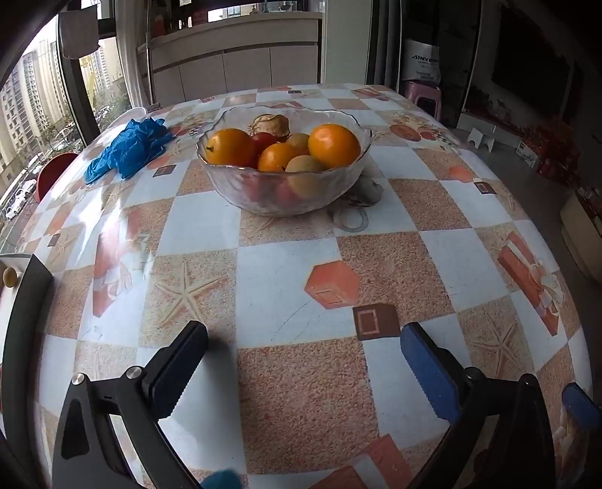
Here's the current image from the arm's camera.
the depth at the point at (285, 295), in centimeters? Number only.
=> 12.5
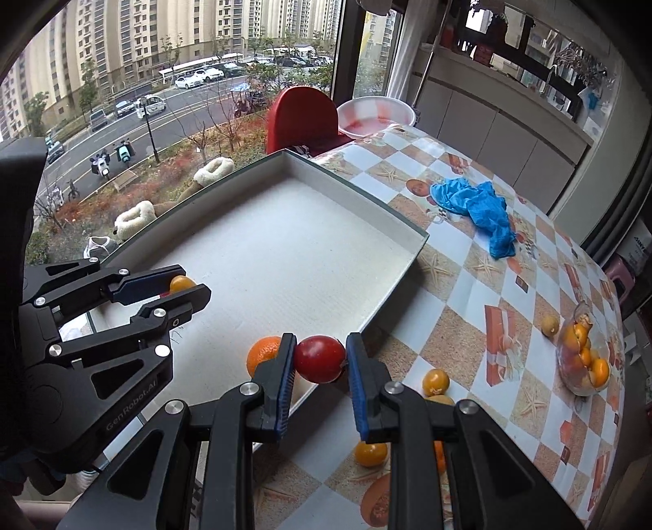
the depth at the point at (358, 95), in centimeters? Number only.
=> 112.7
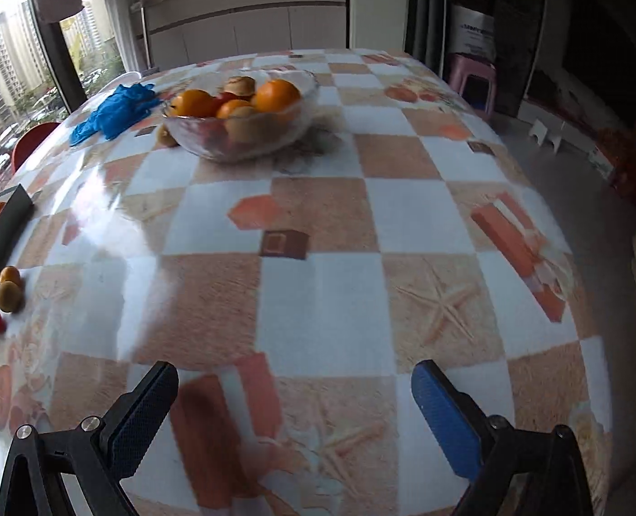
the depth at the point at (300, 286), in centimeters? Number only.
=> 13.6
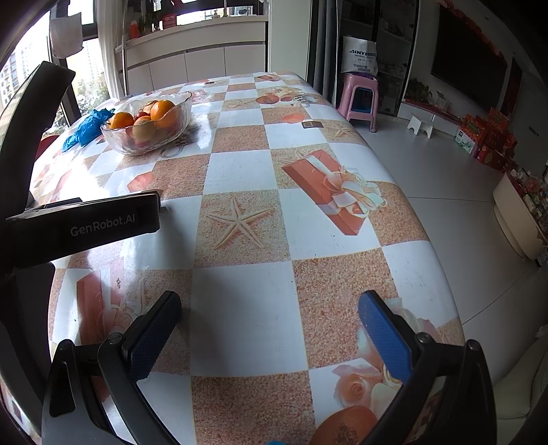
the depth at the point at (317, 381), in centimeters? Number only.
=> 8.4
